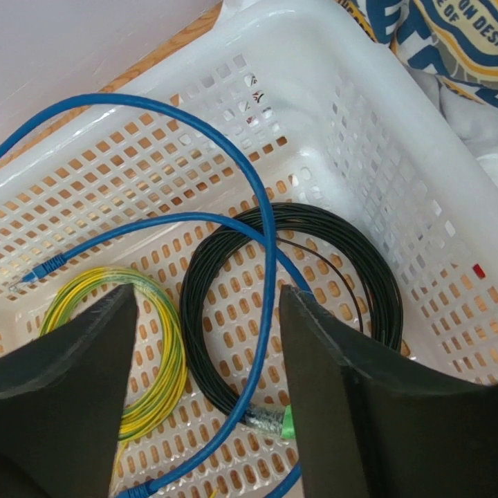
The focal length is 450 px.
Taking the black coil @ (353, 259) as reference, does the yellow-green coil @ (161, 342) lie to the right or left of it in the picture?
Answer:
left
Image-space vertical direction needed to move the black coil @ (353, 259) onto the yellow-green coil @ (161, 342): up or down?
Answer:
down
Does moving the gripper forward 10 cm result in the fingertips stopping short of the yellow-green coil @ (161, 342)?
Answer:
No
